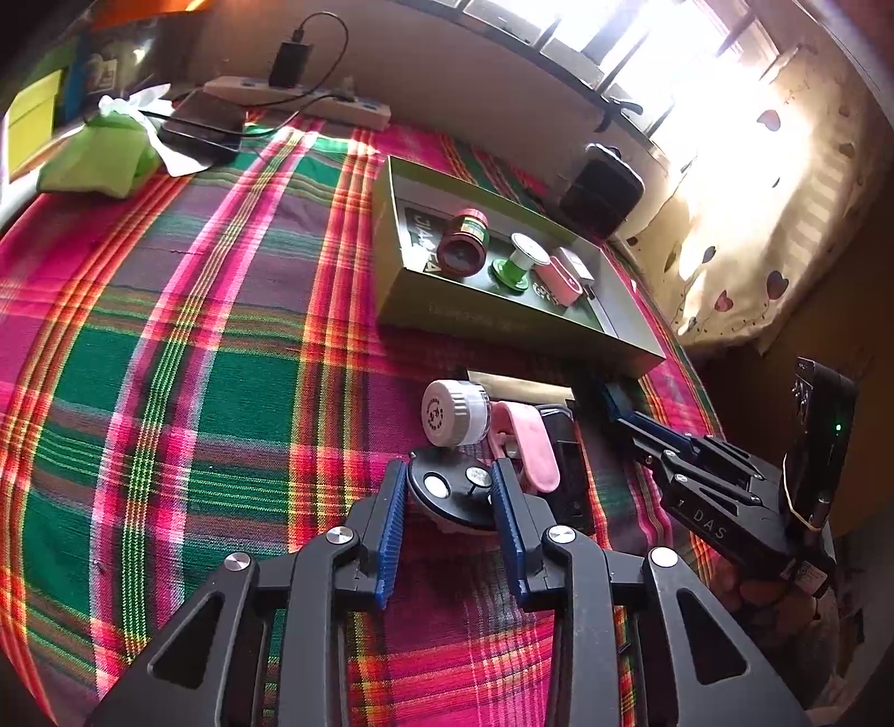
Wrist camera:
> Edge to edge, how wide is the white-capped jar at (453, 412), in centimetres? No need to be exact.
3 centimetres
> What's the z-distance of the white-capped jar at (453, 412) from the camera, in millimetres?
128 millimetres
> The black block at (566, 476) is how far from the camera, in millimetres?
142 millimetres
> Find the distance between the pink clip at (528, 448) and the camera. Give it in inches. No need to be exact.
5 inches
